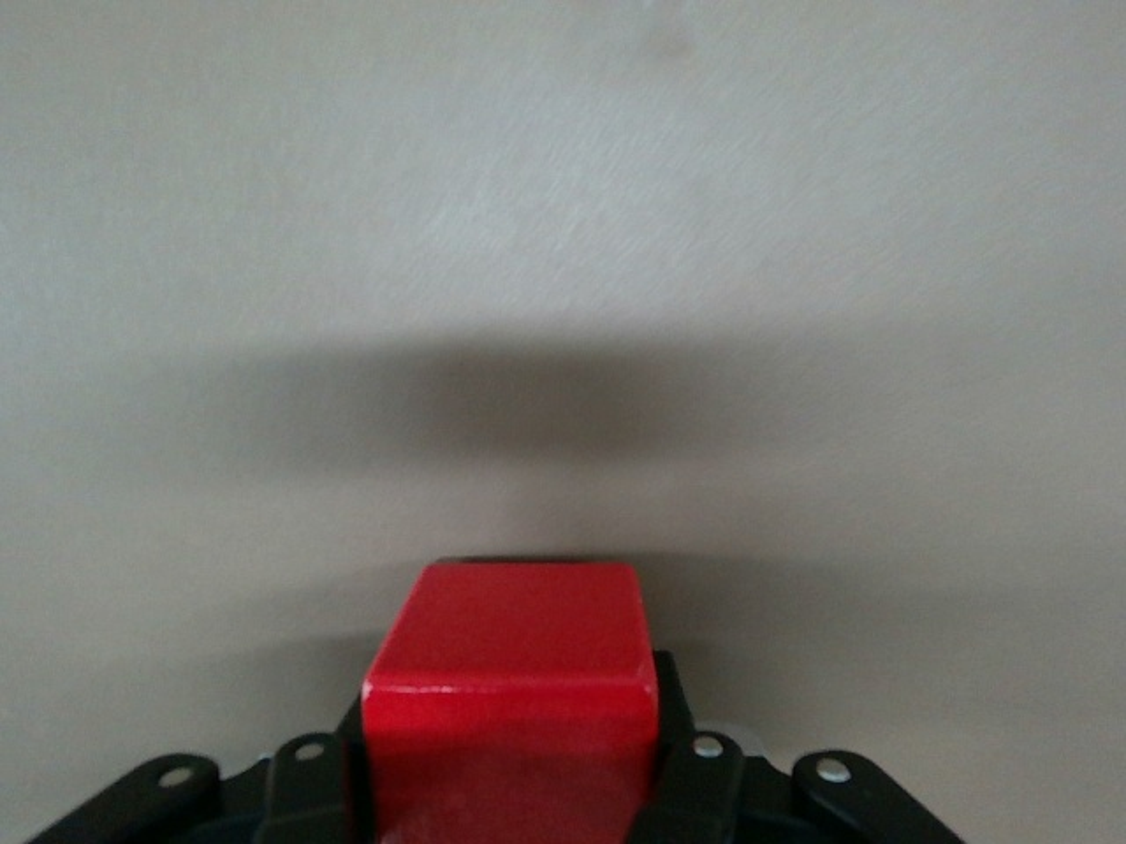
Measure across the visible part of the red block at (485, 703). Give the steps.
True span ≈ 4.9 cm
Edges: (363, 703), (657, 703)
Span in pixels = 657 - 363 = 294 px
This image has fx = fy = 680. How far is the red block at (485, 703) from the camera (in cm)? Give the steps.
Distance from the camera = focal length * true span / span in pixels = 680 * 4.9 / 294 = 11.3 cm
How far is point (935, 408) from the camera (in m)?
0.154
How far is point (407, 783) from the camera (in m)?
0.116
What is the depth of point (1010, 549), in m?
0.161
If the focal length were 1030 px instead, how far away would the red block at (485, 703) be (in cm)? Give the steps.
Distance from the camera = focal length * true span / span in pixels = 1030 * 4.9 / 294 = 17.2 cm
